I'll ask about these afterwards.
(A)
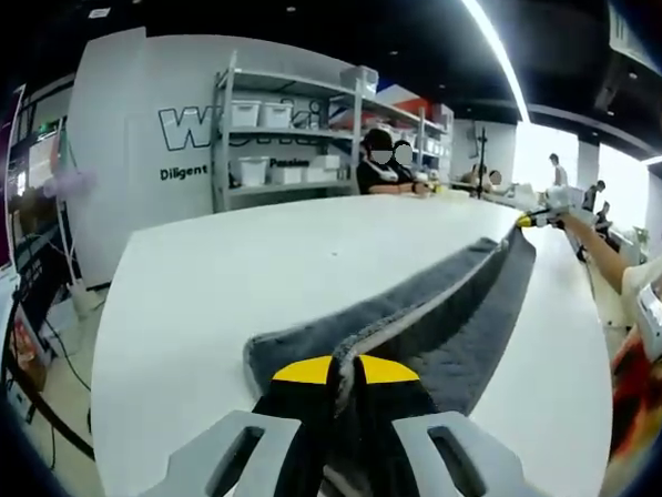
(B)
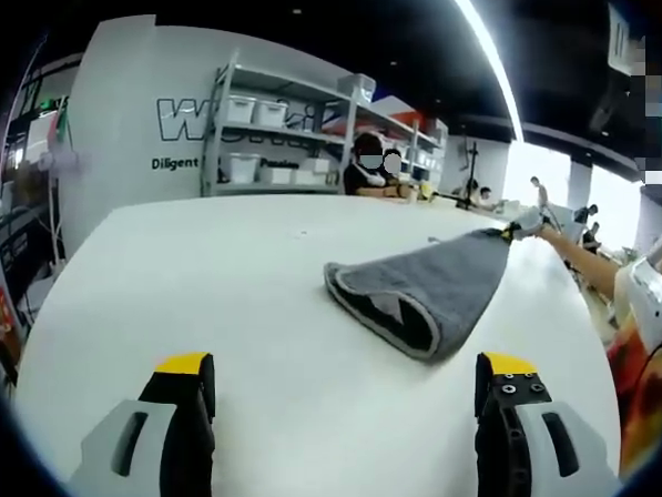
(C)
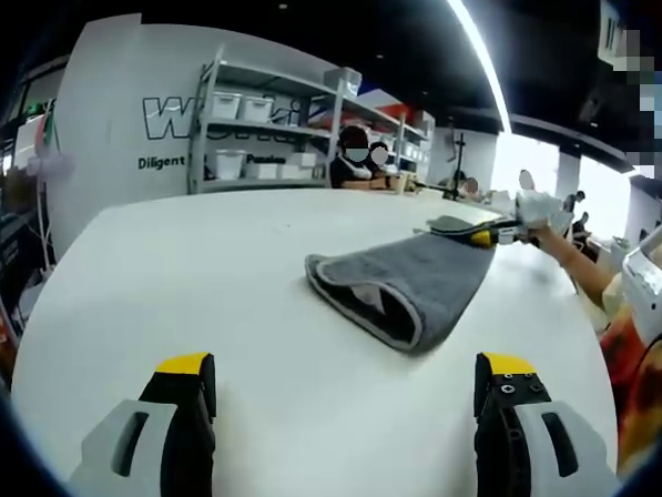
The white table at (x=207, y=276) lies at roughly 9.8 in from the camera.
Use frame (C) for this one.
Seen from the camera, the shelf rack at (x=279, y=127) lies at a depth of 80.6 in.
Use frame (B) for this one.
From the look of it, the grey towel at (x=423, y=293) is 9.4 in from the camera.
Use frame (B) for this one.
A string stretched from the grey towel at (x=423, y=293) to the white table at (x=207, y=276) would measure 10.0 in.
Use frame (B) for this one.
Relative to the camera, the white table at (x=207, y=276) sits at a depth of 10.3 in.
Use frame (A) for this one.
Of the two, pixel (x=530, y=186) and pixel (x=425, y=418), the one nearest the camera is pixel (x=425, y=418).
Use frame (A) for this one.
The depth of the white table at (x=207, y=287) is 14.0 in.
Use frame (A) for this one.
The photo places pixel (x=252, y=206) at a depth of 100.8 in.
